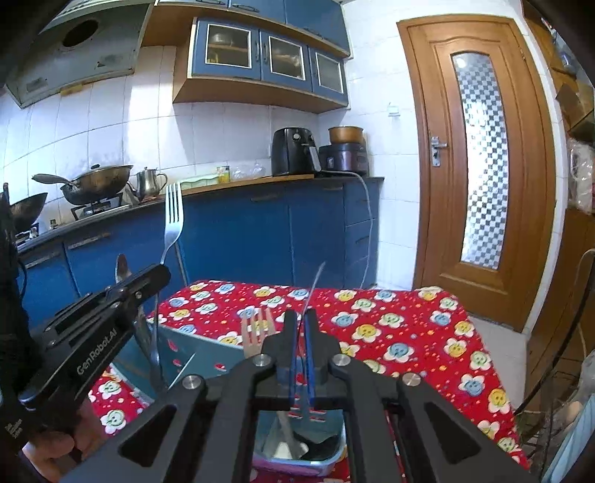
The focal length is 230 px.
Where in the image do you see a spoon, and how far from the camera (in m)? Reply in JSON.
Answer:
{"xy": [121, 267], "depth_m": 0.161}

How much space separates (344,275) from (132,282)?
1.266 metres

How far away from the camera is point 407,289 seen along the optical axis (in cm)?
146.2

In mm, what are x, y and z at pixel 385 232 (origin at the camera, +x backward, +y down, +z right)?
(-1471, -178, 594)

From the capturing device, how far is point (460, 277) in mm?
1135

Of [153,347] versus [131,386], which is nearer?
[131,386]

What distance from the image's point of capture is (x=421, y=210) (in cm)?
122.7

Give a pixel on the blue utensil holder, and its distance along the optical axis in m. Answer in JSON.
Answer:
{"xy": [200, 342], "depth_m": 0.158}

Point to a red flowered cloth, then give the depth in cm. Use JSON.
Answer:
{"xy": [402, 327], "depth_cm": 30.8}

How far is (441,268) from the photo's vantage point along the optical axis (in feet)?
4.015

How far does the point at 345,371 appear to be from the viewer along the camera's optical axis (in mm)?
72

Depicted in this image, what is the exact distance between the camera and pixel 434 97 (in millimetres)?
904

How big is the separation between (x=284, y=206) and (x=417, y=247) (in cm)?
91.5

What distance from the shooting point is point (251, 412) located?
55 mm

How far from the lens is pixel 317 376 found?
0.241 ft

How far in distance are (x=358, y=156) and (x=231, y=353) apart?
1.376 metres

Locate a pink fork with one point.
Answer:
(256, 330)

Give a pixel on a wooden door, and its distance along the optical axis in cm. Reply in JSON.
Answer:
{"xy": [479, 163], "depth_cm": 87.1}

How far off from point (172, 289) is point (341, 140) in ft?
4.028

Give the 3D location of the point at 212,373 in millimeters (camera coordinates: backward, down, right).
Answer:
(-170, 100, -74)

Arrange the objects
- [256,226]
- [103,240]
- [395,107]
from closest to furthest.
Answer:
[103,240]
[256,226]
[395,107]
